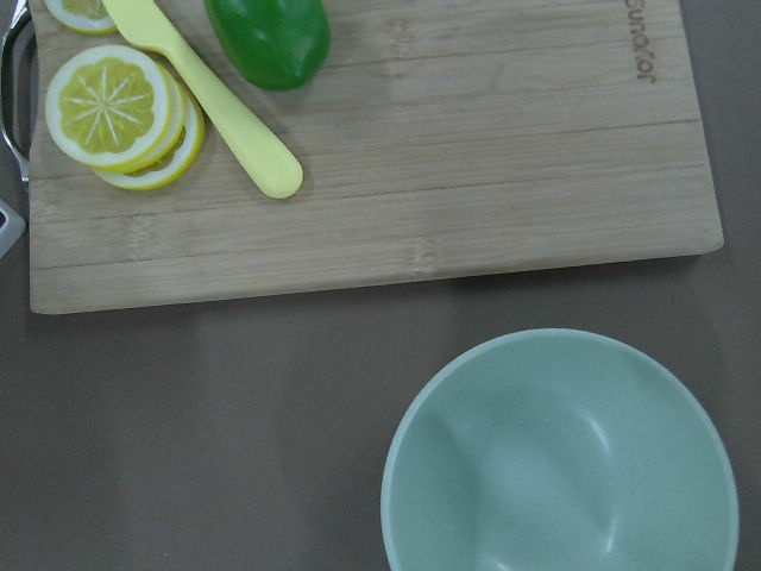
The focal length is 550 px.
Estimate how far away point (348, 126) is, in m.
0.268
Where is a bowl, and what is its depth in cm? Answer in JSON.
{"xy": [553, 451], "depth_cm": 26.1}
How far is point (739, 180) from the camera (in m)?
0.280
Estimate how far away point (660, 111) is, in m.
0.269
